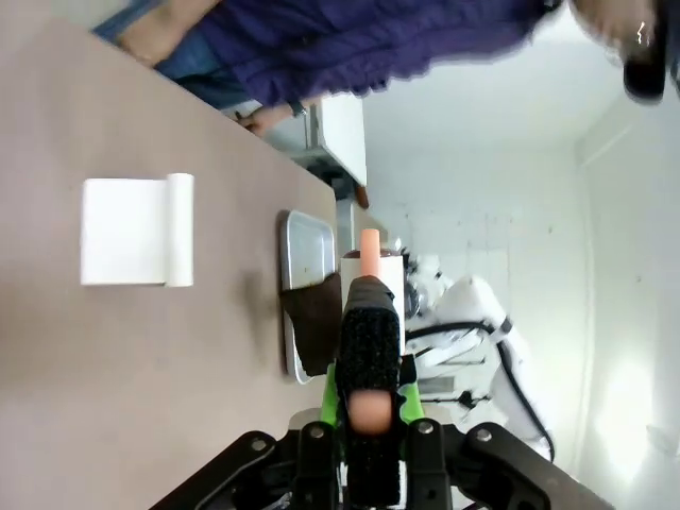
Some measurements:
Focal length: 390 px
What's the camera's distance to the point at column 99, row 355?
about 32.3 cm
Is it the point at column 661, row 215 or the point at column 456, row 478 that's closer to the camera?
the point at column 456, row 478
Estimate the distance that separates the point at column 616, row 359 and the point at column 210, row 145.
about 334.0 cm
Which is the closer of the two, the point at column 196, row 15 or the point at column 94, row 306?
the point at column 94, row 306
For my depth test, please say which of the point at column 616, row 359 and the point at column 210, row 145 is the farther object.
the point at column 616, row 359
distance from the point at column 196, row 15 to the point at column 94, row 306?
about 45.3 cm
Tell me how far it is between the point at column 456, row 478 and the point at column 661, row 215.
about 285.0 cm
